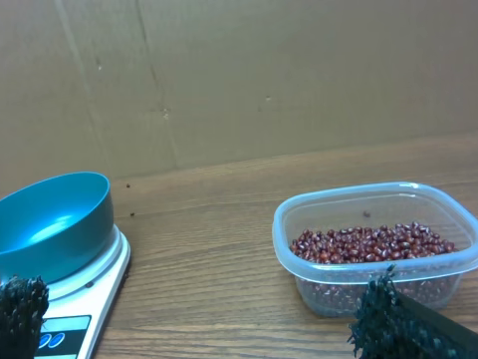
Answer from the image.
Horizontal direction the white scale at [98, 279] must be moved in the image to align with the gripper: right.
In the image, the sideways direction toward the blue bowl at [39, 228] for the gripper is left.
